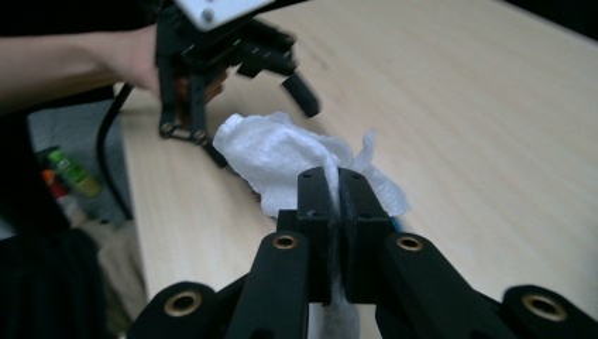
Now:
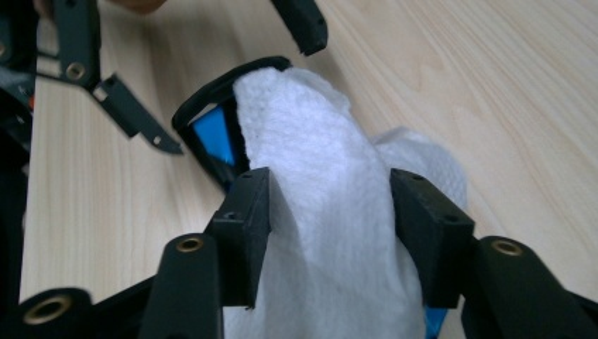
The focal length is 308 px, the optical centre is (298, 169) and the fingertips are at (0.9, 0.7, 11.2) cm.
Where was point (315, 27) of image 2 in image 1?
[311, 103]
